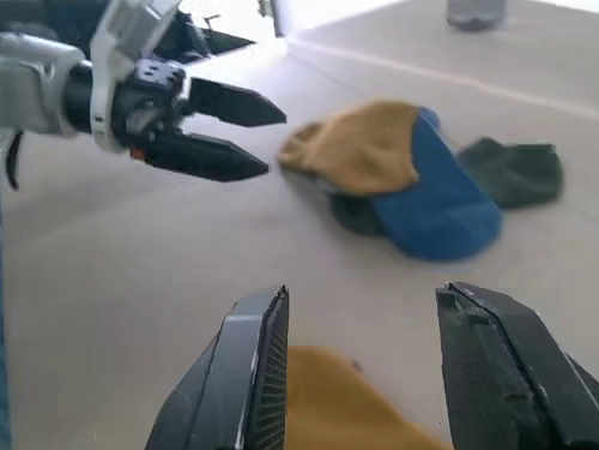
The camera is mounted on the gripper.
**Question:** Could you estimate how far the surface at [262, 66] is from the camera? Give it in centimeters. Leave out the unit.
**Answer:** 66.7

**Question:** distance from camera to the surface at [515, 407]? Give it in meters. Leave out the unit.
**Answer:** 0.059

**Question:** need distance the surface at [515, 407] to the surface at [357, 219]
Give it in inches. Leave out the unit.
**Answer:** 11.4

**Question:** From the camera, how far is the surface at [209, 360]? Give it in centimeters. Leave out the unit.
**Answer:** 7.0

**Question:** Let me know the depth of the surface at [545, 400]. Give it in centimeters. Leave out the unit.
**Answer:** 5.8

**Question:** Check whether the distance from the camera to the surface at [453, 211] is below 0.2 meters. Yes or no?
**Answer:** no

